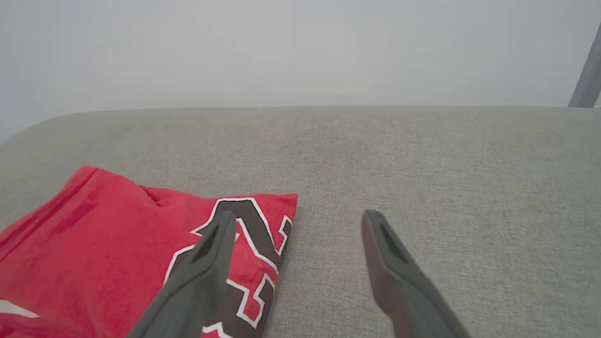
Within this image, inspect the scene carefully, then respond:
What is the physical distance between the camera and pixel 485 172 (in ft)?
0.924

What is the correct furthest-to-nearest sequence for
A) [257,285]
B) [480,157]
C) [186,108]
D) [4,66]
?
[4,66], [186,108], [480,157], [257,285]

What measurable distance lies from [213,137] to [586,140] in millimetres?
404

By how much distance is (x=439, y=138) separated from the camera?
0.336 m

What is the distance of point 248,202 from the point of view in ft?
0.763

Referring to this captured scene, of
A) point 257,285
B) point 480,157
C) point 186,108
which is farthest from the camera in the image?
point 186,108

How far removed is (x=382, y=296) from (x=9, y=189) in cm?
50.9

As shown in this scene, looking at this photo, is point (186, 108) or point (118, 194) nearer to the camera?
point (118, 194)

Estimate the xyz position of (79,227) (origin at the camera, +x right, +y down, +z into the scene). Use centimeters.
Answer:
(-16.7, 4.5, 22.9)

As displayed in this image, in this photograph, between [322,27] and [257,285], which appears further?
[322,27]

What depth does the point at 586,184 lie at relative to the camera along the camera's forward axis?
0.258m

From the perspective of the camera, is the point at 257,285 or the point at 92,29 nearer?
the point at 257,285

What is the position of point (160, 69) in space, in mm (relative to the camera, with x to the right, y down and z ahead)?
(-302, -215, 658)

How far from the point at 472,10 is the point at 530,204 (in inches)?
14.29

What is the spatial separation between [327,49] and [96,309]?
51.0 cm

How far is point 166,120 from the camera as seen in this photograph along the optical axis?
47.2cm

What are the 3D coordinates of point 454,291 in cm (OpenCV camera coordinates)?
(9.8, 7.8, 20.2)

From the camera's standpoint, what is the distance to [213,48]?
1.977ft

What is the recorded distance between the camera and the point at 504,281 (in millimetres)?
203

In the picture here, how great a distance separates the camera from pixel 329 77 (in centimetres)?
58.9

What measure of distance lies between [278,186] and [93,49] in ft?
2.085

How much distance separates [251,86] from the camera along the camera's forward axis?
634mm

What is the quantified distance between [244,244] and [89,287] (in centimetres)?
10.2
